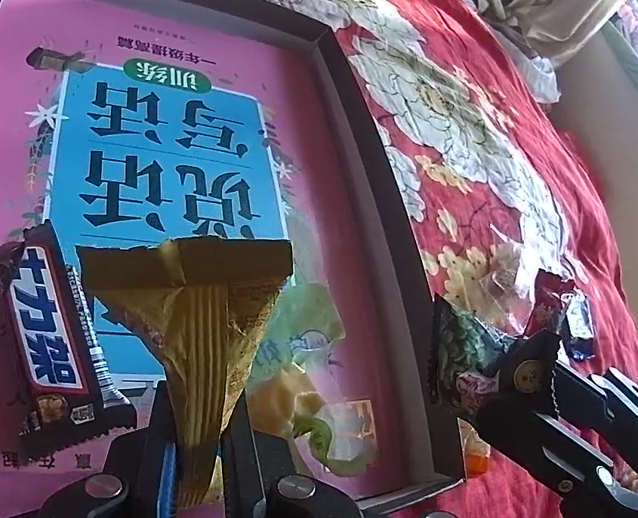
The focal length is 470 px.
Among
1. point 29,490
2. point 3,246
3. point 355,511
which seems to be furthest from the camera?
point 3,246

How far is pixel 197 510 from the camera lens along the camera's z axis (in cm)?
14.3

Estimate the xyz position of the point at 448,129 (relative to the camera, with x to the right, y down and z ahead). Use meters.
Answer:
(0.117, -0.111, 0.386)

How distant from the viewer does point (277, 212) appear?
0.233 metres

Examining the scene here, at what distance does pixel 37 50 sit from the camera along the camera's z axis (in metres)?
0.193

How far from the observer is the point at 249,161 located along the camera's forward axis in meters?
0.238

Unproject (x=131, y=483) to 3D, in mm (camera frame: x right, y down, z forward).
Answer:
(-33, 42, 74)

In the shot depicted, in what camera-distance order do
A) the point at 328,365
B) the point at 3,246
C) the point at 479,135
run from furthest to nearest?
the point at 479,135 → the point at 328,365 → the point at 3,246

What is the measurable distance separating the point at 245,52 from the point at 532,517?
356mm

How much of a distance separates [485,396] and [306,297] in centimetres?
9.9

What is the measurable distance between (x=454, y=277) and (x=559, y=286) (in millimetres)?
73

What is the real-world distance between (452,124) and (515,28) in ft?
4.757

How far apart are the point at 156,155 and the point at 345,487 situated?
173mm

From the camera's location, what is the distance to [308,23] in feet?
0.990

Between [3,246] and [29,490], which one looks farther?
[3,246]

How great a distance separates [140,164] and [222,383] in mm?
143

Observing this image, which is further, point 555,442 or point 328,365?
point 328,365

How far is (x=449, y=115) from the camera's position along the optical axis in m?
0.405

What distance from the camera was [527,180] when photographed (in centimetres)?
41.3

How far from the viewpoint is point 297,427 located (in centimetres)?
16.6

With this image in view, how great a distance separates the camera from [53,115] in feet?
0.602

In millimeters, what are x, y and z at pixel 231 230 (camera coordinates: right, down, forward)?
(-40, -13, 211)

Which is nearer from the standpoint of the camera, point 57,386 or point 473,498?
point 57,386
